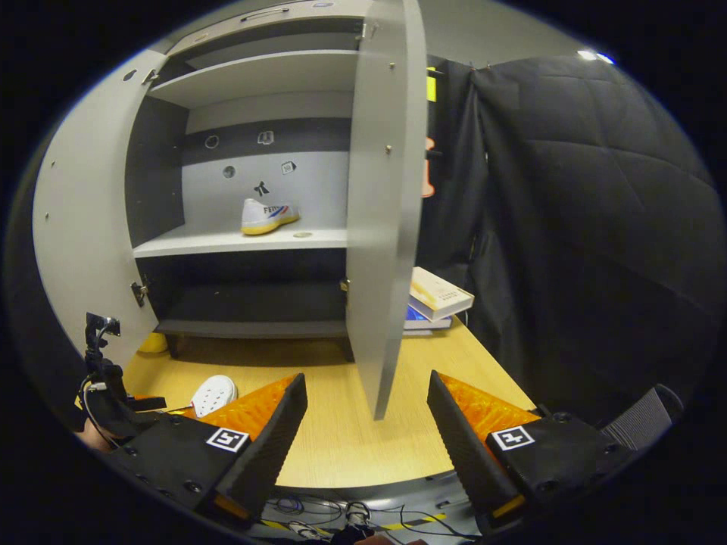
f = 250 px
Operator: Give an estimate of the distance between the spot at 305,239 and the spot at 496,272. (in centimeters) Just the number.
Robot: 77.9
Operator: Find the distance between the spot at 343,455 and the spot at 177,247. (in centimeters) Just the number.
Robot: 49.8
Operator: Please tell me the depth of the spot at 305,239 as seen from the camera. (in centimeters) Just the number.
Robot: 38.6
Operator: Distance of the spot at 566,278 from the lens (centimeters)? Just the number.
Robot: 54.9
Operator: Find the distance between the spot at 343,455 and the camera. (in centimeters) Just the number.
Robot: 28.0
Operator: I want to know how far the spot at 566,278 is from the spot at 433,131. (in centimeters) Just the number.
Robot: 76.7
Operator: What's the depth to the spot at 496,272 (centimeters)? Just the number.
Robot: 85.3
Operator: For this image, determine the depth of the spot at 433,131. (in centimeters) Just the number.
Robot: 76.3
